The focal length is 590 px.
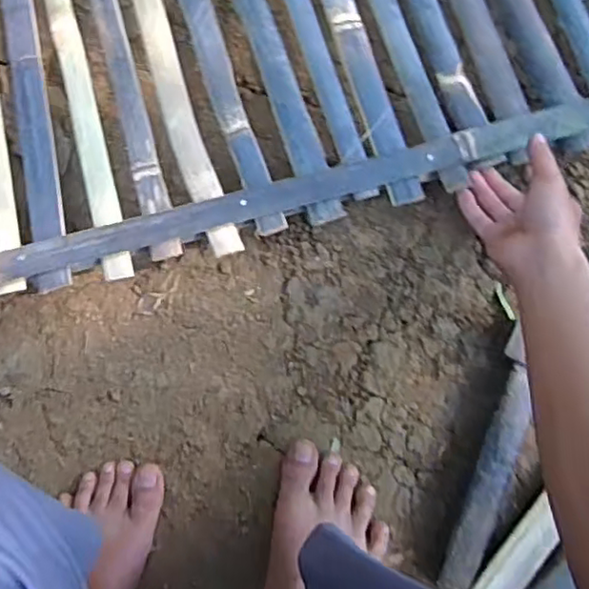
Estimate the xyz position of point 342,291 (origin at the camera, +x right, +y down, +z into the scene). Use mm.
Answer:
(45, -12, 650)

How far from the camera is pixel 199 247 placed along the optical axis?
0.650 m

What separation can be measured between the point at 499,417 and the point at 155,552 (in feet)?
1.198

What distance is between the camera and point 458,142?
617 millimetres

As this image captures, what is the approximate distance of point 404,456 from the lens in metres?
0.664

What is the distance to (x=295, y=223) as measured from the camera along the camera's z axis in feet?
2.139

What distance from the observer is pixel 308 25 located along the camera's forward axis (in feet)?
1.951

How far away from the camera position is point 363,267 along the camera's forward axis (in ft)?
2.136

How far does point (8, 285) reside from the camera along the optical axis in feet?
1.861

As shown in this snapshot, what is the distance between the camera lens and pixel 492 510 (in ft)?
2.107

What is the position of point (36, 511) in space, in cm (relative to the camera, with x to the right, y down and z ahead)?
(-15.6, 12.2, 37.3)

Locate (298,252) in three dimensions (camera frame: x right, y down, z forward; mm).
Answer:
(0, -52, 649)

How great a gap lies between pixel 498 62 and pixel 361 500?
18.72 inches

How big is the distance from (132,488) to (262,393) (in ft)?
0.527

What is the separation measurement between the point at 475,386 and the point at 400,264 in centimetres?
13.7

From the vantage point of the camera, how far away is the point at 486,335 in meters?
0.660
